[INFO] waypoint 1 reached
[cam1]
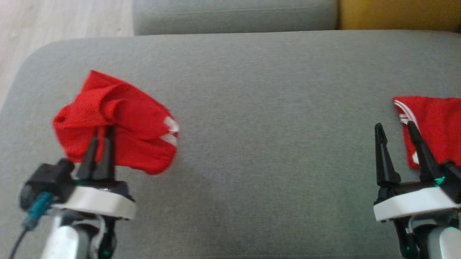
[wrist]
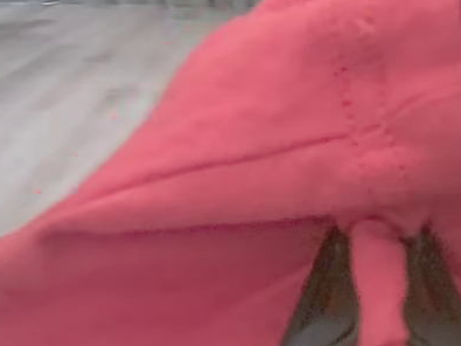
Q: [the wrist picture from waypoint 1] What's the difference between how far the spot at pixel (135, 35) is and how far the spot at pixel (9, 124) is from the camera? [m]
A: approximately 1.09 m
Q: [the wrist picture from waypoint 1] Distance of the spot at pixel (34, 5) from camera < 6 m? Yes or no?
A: yes
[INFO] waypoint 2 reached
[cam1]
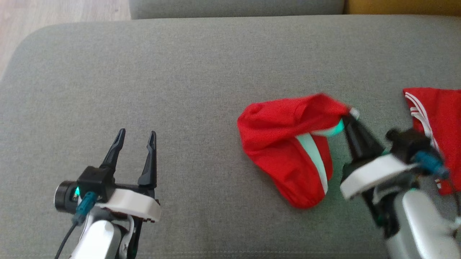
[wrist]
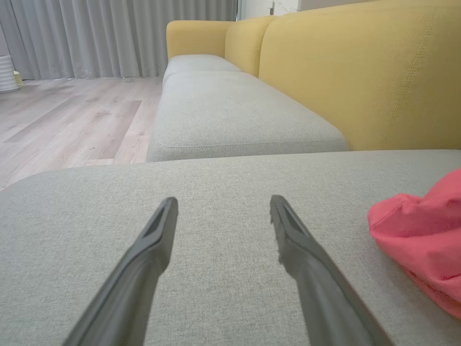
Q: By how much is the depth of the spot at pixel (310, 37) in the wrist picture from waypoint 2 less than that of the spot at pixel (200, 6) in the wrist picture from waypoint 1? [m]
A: 2.81 m
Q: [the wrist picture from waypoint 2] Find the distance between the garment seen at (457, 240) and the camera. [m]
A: approximately 0.17 m
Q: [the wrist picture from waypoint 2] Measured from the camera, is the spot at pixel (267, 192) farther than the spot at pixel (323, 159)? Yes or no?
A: no
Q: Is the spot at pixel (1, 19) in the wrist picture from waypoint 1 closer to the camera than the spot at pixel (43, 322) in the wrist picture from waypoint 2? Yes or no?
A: no
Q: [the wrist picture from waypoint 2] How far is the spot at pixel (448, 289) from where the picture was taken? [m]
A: approximately 0.17 m
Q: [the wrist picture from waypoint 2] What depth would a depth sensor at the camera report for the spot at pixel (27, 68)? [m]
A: approximately 3.07 m
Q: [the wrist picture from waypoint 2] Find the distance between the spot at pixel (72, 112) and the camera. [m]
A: approximately 1.88 m
